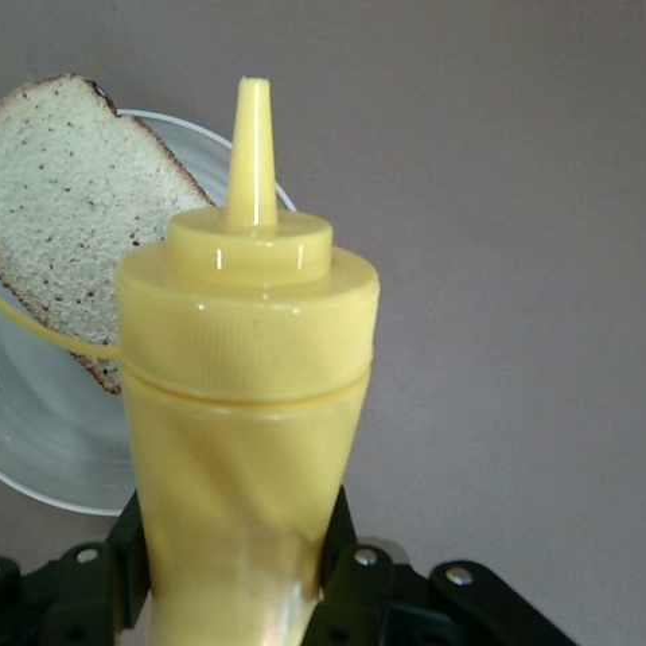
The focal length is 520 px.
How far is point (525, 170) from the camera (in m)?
0.304
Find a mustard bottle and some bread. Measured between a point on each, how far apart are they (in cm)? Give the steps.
Mustard bottle: at (249, 315), depth ≈ 9.0 cm
Bread: at (61, 182), depth ≈ 24.1 cm
Gap across the image ≈ 11.6 cm
Depth gap = 24.1 - 9.0 = 15.1 cm
Straight-line distance = sqrt(gap across the image^2 + depth gap^2) = sqrt(11.6^2 + 15.1^2) = 19.0 cm
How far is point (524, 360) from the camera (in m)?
0.305
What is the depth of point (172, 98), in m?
0.281
